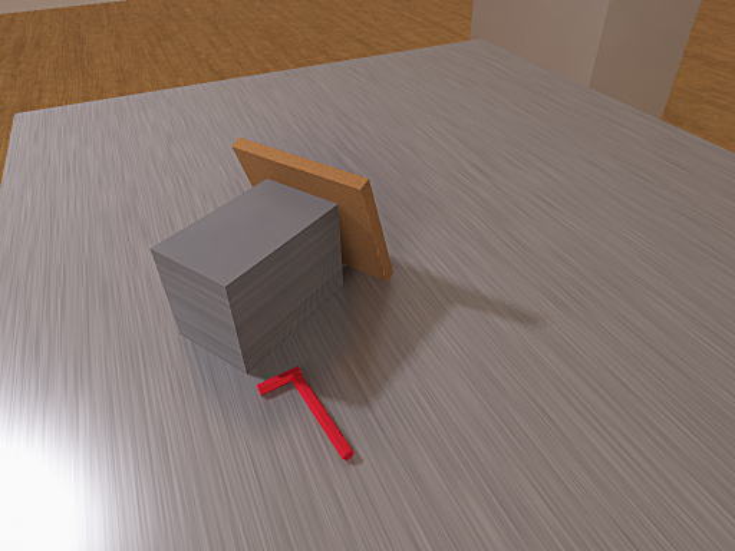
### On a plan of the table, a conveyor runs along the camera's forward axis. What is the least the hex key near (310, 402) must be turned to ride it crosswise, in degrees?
58

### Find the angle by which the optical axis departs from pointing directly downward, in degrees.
51

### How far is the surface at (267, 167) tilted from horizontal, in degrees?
73

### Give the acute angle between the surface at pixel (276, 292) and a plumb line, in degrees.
0

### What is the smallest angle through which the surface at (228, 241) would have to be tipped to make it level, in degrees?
0

